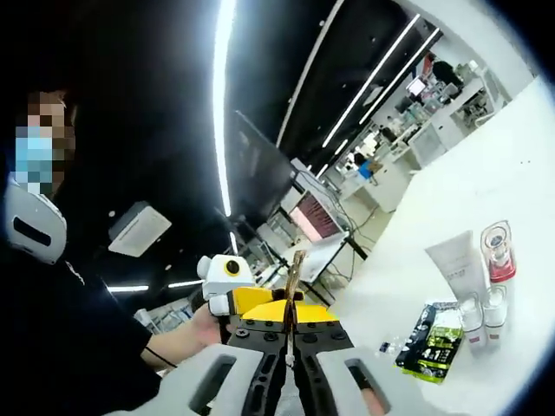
Determine whether the surface at (x=244, y=92) is positioned at a distance of less than 10 ft from the camera. Return a boolean. -> true
Which object has the greater depth, the surface at (x=323, y=100) or the surface at (x=273, y=107)? -> surface at (x=323, y=100)
Who is nearer to the camera, the surface at (x=387, y=177) or the surface at (x=151, y=329)? -> surface at (x=387, y=177)
The surface at (x=343, y=191) or the surface at (x=199, y=118), farther from camera? -> surface at (x=343, y=191)
For the log: distance between the surface at (x=199, y=118) and the surface at (x=323, y=100) (feet)? Just the number. -> 9.4
